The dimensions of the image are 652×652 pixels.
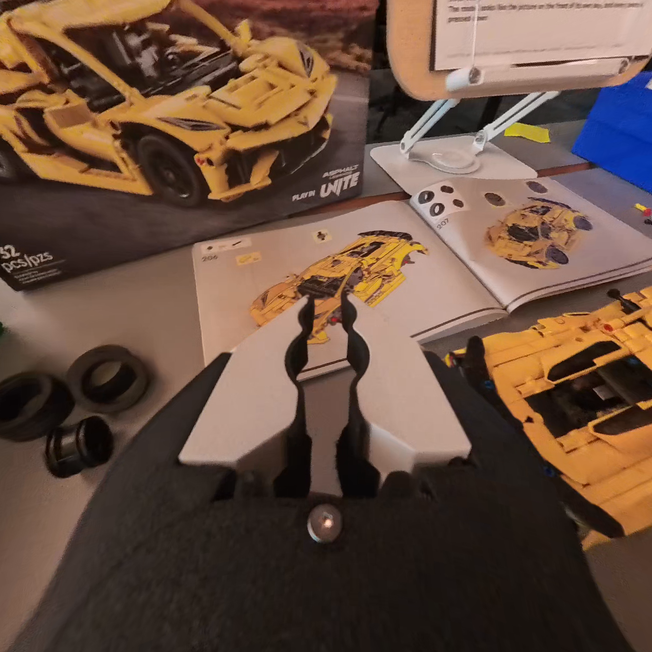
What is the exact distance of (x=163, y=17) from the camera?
20.0 cm

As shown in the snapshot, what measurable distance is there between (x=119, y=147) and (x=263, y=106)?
0.415 feet

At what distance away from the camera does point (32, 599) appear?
0.152 meters

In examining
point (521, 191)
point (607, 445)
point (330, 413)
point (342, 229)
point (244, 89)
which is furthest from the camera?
point (521, 191)

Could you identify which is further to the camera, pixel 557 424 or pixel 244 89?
pixel 244 89

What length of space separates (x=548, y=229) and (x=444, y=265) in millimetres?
173

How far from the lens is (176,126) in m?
0.242

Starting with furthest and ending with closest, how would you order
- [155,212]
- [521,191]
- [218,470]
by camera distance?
[521,191] → [155,212] → [218,470]

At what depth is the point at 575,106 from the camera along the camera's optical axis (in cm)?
208.4

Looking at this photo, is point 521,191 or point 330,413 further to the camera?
point 521,191

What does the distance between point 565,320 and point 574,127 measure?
611mm

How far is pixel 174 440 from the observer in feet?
0.223

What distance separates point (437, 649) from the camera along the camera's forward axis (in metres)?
0.038

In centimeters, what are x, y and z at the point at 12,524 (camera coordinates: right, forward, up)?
(-18.0, 17.1, -11.4)

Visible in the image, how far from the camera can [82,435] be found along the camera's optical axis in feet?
0.569

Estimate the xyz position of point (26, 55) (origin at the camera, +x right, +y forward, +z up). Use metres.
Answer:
(-0.189, 0.184, 0.171)

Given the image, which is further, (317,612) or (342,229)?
(342,229)

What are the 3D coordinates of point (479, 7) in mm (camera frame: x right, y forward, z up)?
(141, 256, 291)

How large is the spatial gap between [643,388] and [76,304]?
42.5cm

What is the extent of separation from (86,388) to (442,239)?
1.137 ft

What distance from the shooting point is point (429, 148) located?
464 mm

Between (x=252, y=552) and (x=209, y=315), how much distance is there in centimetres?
23.4

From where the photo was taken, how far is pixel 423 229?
321 millimetres
